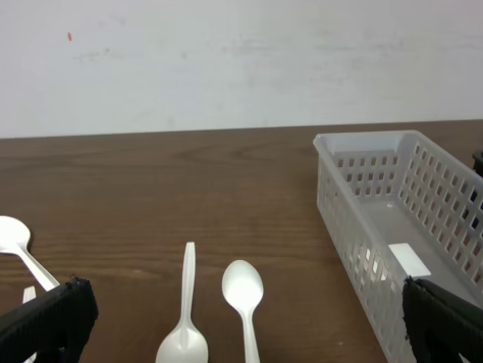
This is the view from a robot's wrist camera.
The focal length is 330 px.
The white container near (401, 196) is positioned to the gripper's right.
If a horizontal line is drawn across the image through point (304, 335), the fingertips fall above it.
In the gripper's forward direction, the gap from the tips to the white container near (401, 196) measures 29.4 cm.
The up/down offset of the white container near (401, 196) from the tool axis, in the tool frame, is 12.8 cm down.
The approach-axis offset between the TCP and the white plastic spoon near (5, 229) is 23.4 cm.
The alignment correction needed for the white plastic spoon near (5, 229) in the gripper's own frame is 26.9 cm to the left and 14.0 cm down.
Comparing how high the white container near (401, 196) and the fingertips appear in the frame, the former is higher.
